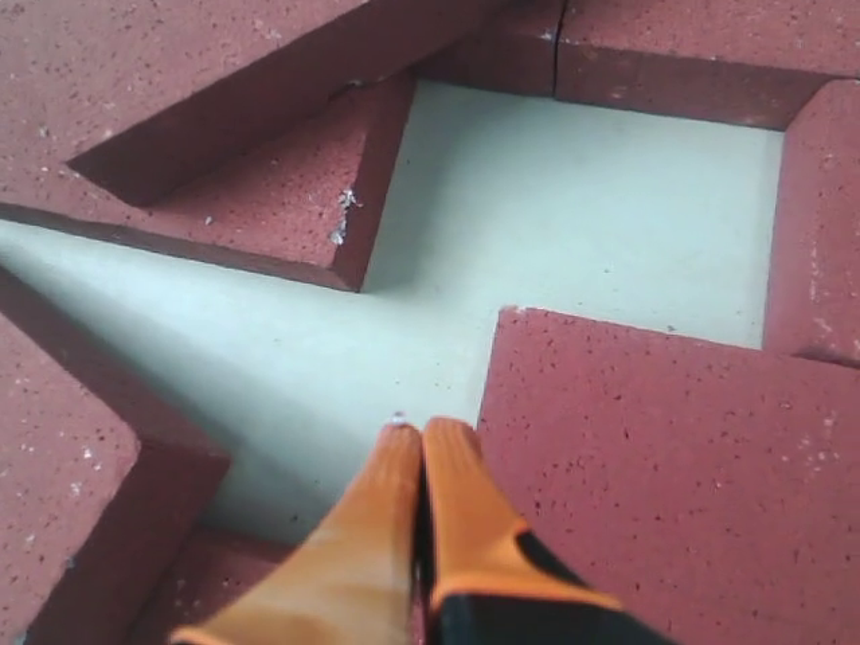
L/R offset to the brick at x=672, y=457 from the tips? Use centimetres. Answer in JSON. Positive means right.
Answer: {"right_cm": 9.3}
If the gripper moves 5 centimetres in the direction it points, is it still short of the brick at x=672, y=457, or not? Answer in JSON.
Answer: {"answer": true}
